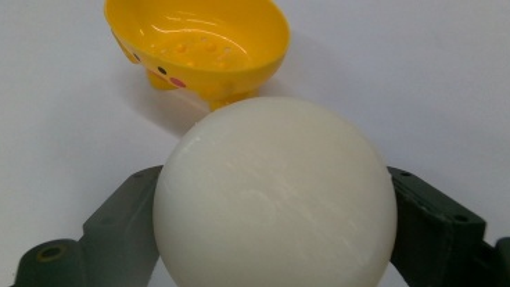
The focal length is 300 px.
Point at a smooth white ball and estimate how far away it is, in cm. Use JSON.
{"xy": [273, 216], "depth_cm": 6.9}
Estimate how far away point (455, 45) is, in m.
0.213
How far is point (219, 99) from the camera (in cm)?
17.8
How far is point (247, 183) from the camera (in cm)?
7.1
